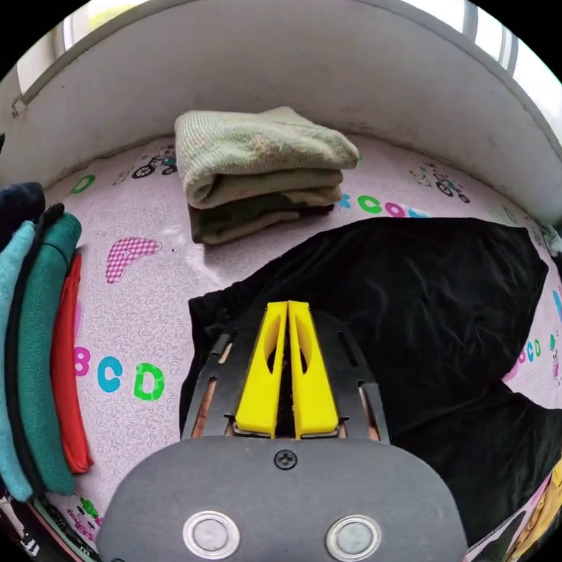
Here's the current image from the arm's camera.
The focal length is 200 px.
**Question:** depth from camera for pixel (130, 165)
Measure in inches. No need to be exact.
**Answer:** 15in

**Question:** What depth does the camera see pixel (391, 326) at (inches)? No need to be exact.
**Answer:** 8in

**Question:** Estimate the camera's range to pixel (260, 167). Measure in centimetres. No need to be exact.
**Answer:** 20cm

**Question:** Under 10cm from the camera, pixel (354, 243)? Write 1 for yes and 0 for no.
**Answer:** 0

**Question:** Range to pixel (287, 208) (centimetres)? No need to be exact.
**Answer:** 25cm

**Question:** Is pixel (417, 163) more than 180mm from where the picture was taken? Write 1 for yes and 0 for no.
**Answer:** 1

